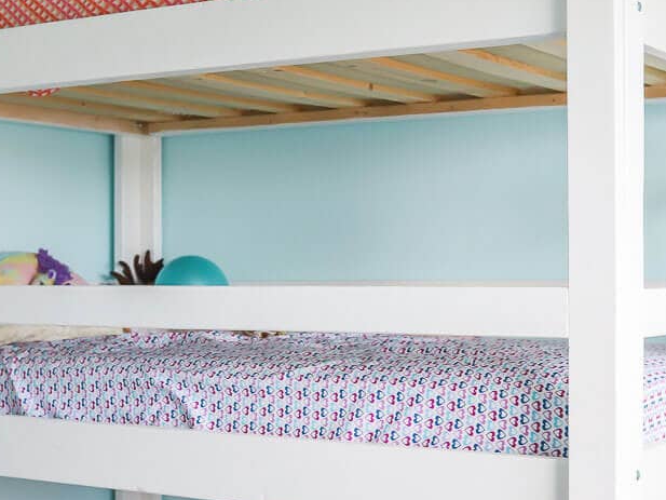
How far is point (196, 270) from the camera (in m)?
2.773
